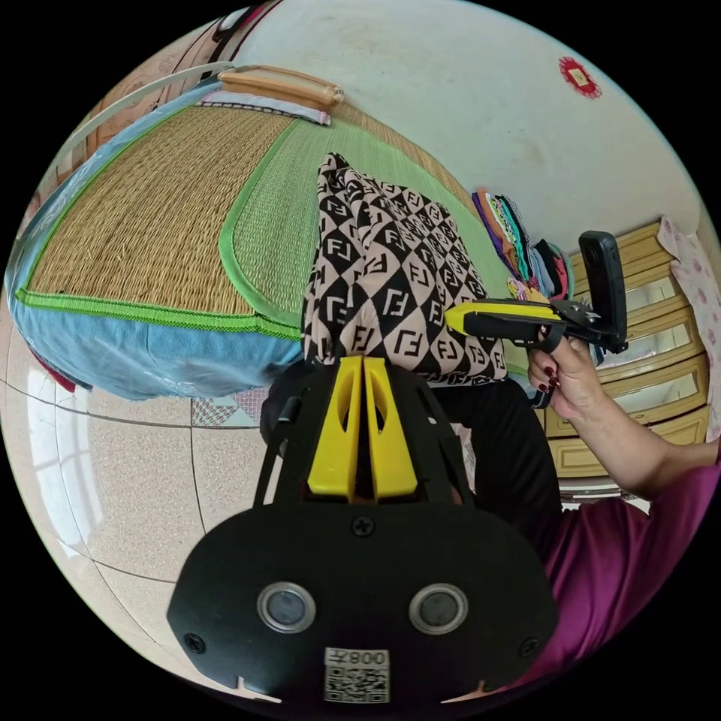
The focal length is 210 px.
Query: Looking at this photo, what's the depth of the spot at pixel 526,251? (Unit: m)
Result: Close to 0.868 m.
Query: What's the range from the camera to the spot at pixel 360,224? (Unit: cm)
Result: 24.5 cm or so.
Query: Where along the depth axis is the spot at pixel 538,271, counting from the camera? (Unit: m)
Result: Depth: 1.261 m.
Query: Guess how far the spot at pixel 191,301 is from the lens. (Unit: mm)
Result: That's 173 mm.
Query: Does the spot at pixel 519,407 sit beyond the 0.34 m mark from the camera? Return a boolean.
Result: true
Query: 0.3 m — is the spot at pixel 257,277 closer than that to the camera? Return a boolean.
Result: true
